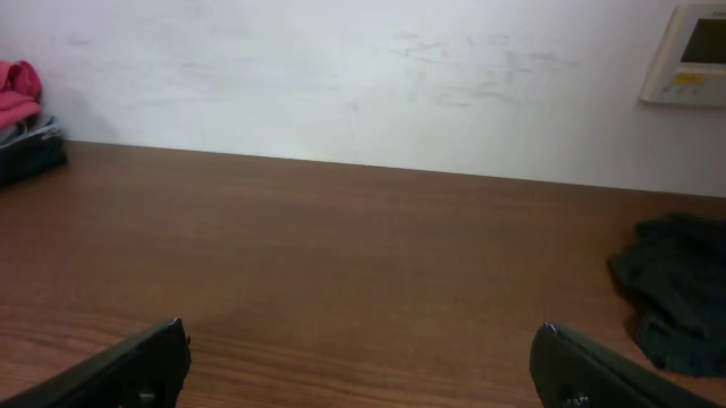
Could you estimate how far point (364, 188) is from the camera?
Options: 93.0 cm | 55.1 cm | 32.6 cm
55.1 cm
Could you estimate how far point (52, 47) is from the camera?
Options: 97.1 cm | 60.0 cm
60.0 cm
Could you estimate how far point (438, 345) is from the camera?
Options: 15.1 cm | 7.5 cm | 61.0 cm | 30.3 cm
30.3 cm
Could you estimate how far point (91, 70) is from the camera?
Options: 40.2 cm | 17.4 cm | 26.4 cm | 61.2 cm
61.2 cm
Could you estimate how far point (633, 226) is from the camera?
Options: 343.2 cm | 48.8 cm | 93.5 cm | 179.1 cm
48.8 cm
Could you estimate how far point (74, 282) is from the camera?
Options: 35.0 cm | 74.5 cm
35.0 cm
